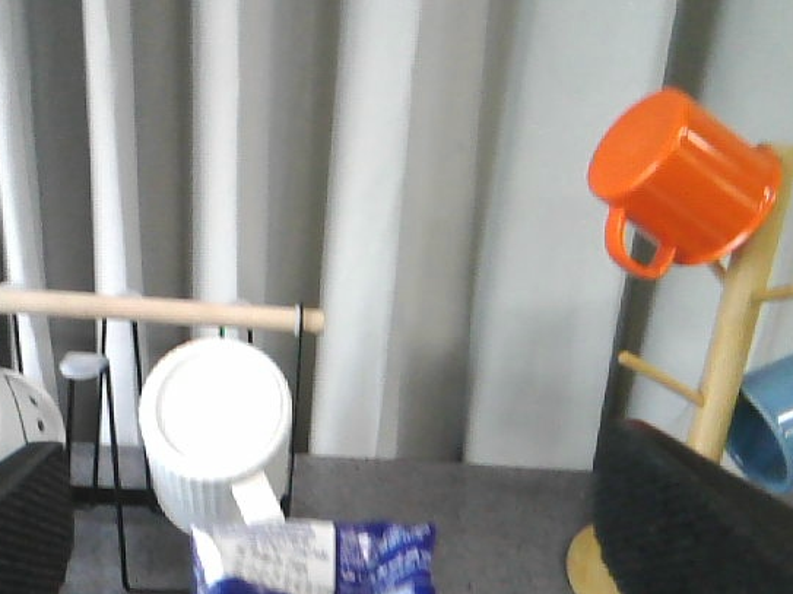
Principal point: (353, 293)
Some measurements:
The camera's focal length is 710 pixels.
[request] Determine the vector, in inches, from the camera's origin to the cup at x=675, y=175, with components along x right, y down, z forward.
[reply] (6.1, -2.2, 13.7)
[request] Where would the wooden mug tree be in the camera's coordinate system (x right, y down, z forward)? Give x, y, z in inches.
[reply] (8.6, -0.4, 15.7)
